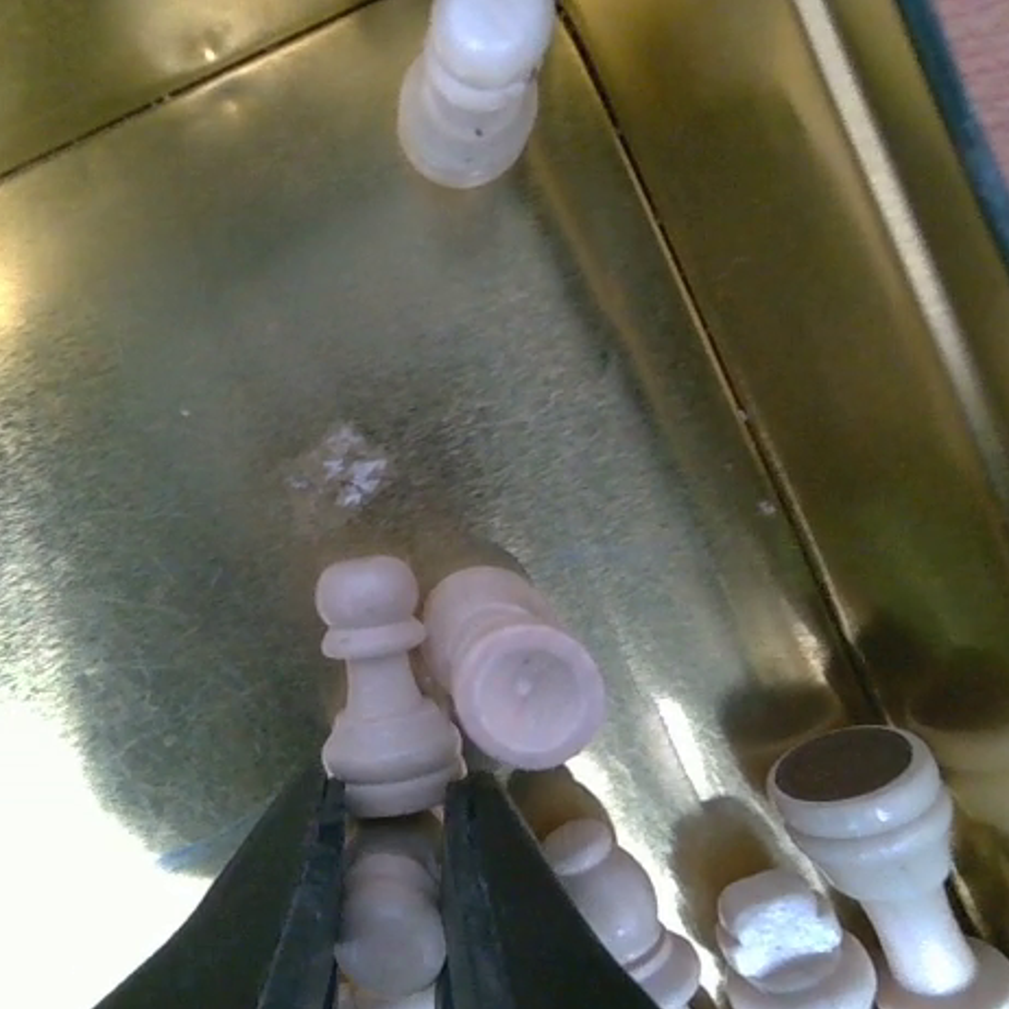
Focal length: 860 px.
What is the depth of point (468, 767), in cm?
9.6
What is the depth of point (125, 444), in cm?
10.3
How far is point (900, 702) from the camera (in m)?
0.099
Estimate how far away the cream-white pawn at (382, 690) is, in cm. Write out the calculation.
True size ≈ 2.8 cm
Endpoints: (364, 557), (400, 812)
Apparent size = √((400 - 364)² + (812 - 557)²) = 258 px
Distance from the camera = focal length × true size / apparent size = 860 × 2.8 / 258 = 9.3 cm
